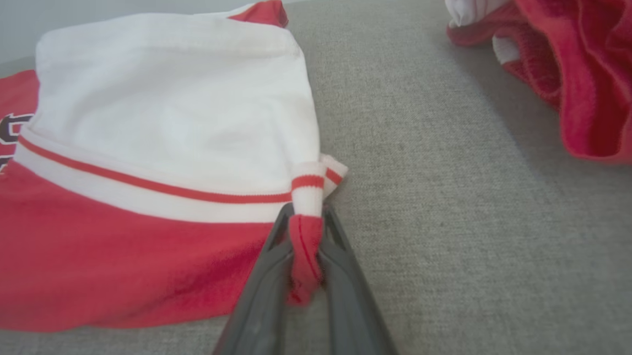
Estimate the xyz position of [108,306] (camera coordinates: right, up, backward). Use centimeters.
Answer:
(-7.0, -4.4, -8.8)

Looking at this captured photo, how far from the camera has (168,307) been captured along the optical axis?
0.089 m

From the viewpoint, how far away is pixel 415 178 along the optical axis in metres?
0.109

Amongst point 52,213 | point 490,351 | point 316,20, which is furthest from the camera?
point 316,20

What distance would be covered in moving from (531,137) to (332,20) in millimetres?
167

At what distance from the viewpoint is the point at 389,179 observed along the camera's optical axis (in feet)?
0.362

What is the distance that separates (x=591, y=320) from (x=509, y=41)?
0.130m

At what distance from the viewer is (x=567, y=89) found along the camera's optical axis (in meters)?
0.084

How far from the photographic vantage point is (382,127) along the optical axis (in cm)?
12.8

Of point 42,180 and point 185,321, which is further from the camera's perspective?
point 42,180

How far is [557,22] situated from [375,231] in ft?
0.310

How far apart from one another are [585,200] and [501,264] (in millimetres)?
44

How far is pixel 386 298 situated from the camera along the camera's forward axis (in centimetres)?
8.6

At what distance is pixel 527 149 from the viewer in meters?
0.111

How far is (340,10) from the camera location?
0.758 ft

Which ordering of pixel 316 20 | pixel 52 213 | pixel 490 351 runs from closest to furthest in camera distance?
pixel 490 351 → pixel 52 213 → pixel 316 20

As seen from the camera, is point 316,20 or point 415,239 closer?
point 415,239

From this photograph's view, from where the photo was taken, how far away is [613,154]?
0.255ft

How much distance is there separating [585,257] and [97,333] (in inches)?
6.60

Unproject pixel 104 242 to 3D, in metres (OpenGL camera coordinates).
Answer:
(-0.081, -0.025, -0.101)

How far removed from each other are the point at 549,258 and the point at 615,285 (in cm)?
2.0

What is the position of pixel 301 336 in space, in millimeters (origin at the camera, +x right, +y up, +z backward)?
(-5, -49, -82)

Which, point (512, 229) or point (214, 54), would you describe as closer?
point (512, 229)
